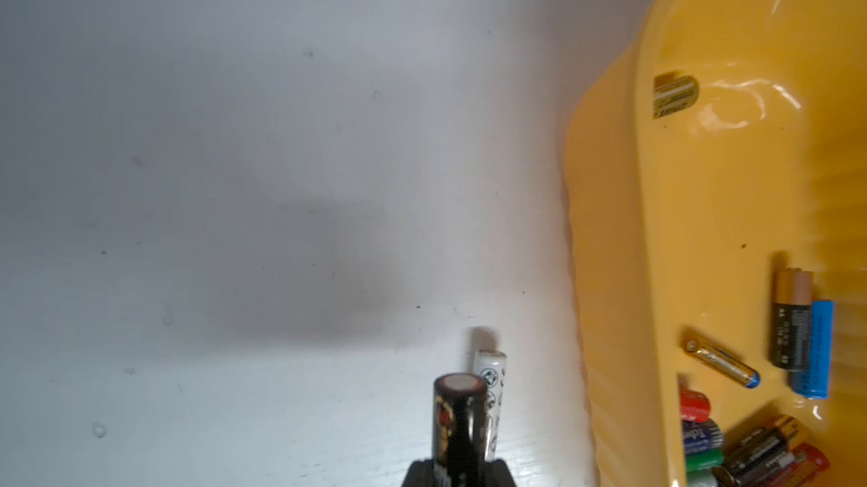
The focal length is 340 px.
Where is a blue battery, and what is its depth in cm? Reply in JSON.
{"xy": [815, 351], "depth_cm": 17.6}
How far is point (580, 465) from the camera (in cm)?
16.8
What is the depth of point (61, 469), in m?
0.126
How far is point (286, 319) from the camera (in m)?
0.138
